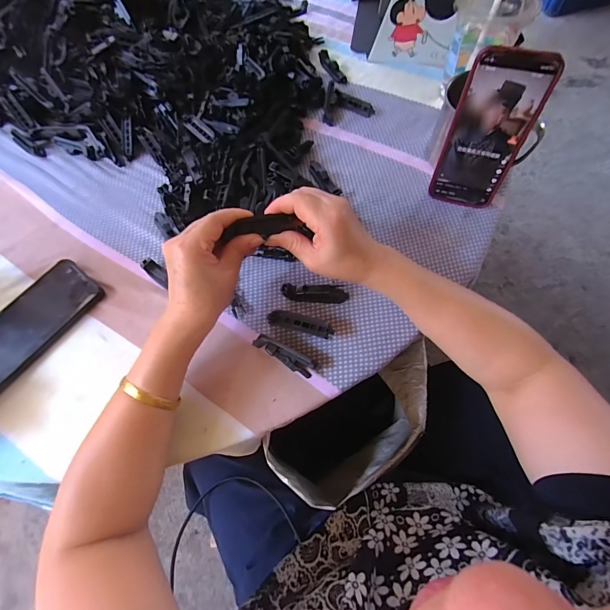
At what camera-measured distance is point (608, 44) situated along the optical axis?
3.783ft

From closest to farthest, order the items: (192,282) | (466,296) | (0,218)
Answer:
(192,282) → (466,296) → (0,218)

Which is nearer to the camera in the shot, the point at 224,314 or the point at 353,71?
the point at 224,314

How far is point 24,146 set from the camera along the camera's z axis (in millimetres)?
479

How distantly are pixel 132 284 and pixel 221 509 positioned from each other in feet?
1.24

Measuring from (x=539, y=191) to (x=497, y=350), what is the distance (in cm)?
107.7

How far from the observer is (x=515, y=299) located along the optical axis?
109.5 centimetres

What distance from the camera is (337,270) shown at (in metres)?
0.31

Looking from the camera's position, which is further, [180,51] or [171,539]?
[171,539]

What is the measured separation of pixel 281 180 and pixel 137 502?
366mm

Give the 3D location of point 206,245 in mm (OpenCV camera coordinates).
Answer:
(-82, -50, 276)

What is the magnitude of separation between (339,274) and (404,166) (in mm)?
226

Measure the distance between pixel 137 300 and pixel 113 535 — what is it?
0.762 feet

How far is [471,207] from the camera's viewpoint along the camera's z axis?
408mm

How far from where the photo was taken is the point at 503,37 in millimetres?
408

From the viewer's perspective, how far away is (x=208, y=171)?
393 millimetres

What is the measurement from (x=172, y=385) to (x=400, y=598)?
25.6 centimetres

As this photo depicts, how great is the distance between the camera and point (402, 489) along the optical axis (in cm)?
42.6

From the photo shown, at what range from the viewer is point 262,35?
473 millimetres

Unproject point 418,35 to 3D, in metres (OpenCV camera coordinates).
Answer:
(0.165, -0.392, 0.480)

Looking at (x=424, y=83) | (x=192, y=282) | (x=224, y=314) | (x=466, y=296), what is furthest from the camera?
(x=424, y=83)

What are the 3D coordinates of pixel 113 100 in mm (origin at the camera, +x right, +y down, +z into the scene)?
(-264, -281, 454)
